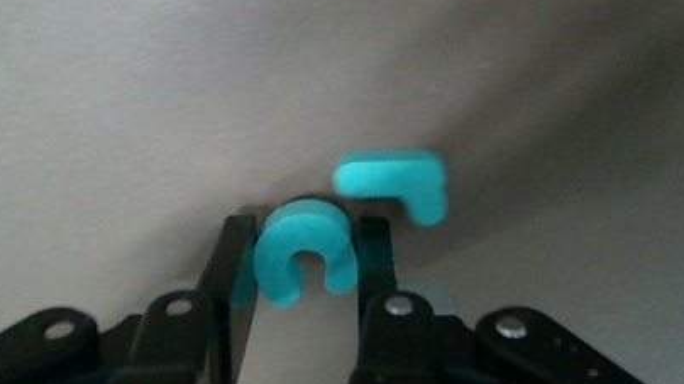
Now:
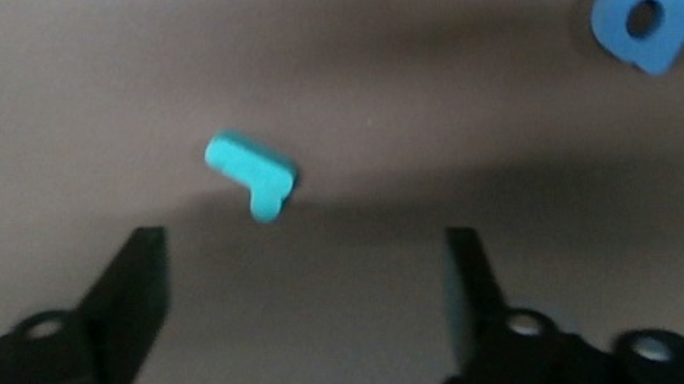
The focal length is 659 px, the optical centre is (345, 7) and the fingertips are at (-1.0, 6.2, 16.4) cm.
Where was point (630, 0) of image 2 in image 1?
out of view
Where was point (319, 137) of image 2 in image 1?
[443, 108]
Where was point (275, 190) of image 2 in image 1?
[428, 186]
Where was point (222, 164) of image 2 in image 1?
[362, 187]
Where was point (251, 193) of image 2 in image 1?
[405, 201]
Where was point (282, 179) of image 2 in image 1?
[430, 171]
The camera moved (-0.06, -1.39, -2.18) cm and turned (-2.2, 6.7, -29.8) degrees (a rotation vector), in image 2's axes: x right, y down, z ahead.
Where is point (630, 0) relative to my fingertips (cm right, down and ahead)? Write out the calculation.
In image 1: out of view, so can't triangulate
Depth by eye ≈ 17.0 cm
Right of the camera = (x - centre x) · depth / focal length = (630 - 345) · 17.0 / 659 = 7.4 cm
Down from the camera = (y - centre y) · depth / focal length = (0 - 7) · 17.0 / 659 = -0.2 cm
Offset = (right, down, depth) - fingertips = (7.4, -0.2, 17.0) - (-1.0, 6.2, 16.4) = (8.4, -6.4, 0.6) cm
Is that point where the fingertips would close? no
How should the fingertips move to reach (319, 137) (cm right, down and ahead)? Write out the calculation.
In image 1: (443, 108)
Lens distortion: small
Without the rotation = (443, 108) rotated by (2.2, -6.7, 29.8) degrees = (312, 98)
Disparity in y = 98 - 137 = -39 px
Pixels from centre = 98 - 7 = 91 px
Depth = (focal length · move down - pixels from centre · move ahead) / disparity = (659 · (-1.39) - 91 · (-2.18)) / (-39) = (-916.01 - (-198.38)) / (-39) = -717.63 / (-39) = 18.4 cm
Right of the camera = (x - centre x) · depth / focal length = (319 - 345) · 18.4 / 659 = -0.7 cm
Down from the camera = (y - centre y) · depth / focal length = (137 - 7) · 18.4 / 659 = 3.6 cm
Offset = (right, down, depth) - fingertips = (-0.7, 3.6, 18.4) - (-1.0, 6.2, 16.4) = (0.3, -2.6, 2.0) cm
Is that point where the fingertips would close? no
